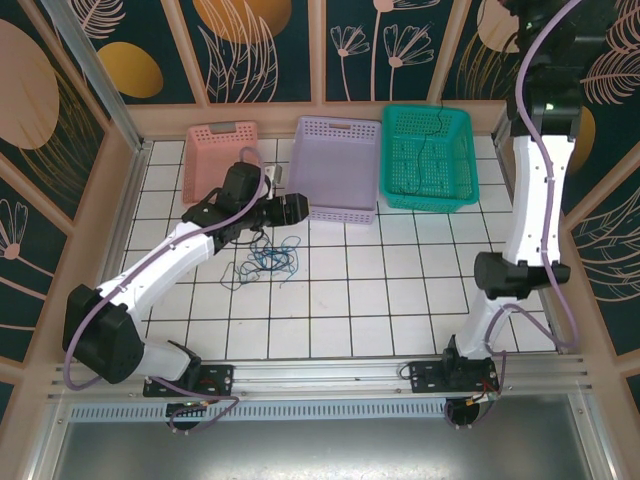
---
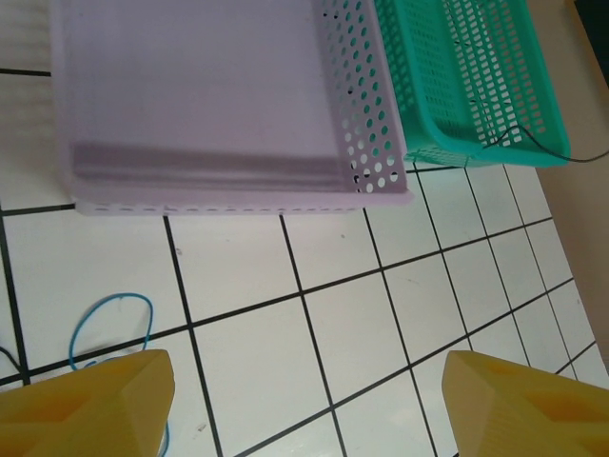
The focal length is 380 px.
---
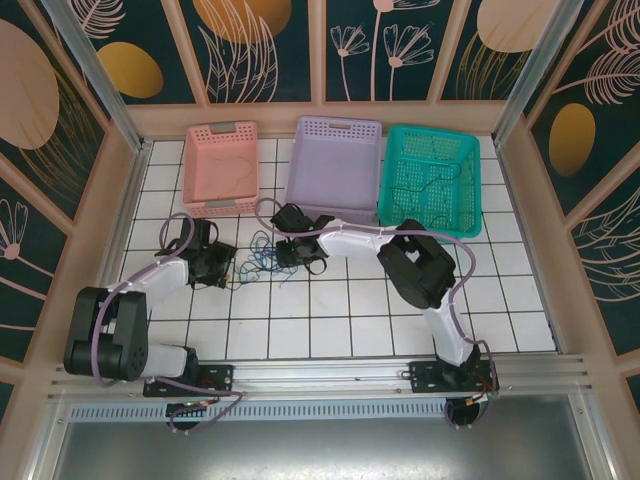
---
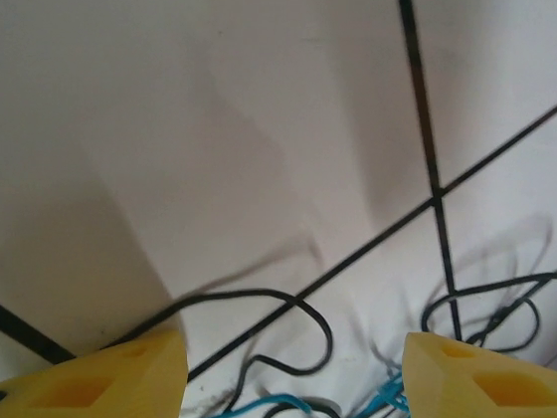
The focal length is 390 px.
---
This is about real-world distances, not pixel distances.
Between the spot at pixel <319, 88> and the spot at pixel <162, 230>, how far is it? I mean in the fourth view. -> 4.4 cm.
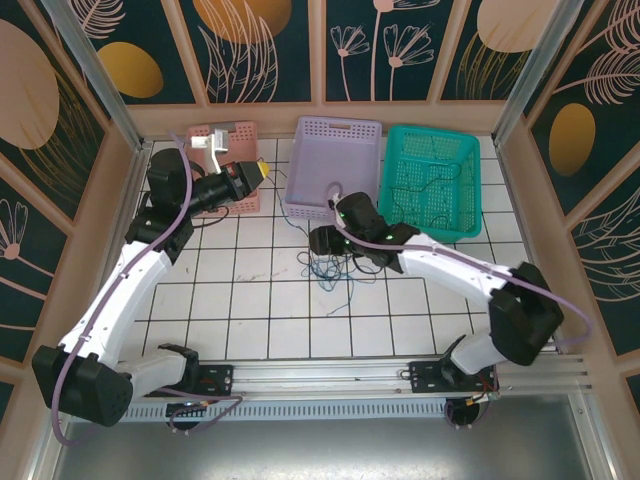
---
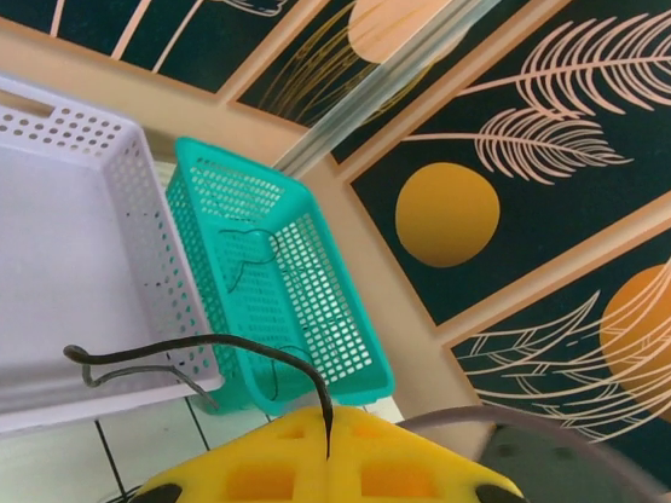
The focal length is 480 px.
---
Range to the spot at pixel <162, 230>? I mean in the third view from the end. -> 8.0 cm.
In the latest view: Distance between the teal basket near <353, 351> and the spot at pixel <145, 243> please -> 30.4 cm.
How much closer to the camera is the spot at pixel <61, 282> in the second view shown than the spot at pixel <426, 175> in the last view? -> 59.2 cm.
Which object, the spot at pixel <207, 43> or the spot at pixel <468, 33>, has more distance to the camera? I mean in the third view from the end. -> The spot at pixel <468, 33>.
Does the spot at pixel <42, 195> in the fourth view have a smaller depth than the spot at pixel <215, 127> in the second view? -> Yep.
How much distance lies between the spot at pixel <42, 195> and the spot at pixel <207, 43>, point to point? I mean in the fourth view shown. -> 3.8 cm.
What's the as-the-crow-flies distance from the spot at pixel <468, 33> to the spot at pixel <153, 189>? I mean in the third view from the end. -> 8.2 cm.
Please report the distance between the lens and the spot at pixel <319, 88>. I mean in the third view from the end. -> 8.2 cm.
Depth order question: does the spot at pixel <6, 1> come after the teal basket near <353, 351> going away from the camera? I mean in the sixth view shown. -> Nope.
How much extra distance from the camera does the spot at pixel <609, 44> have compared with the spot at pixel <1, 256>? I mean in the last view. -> 26.6 cm.
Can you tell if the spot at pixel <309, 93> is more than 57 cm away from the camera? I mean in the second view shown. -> Nope.
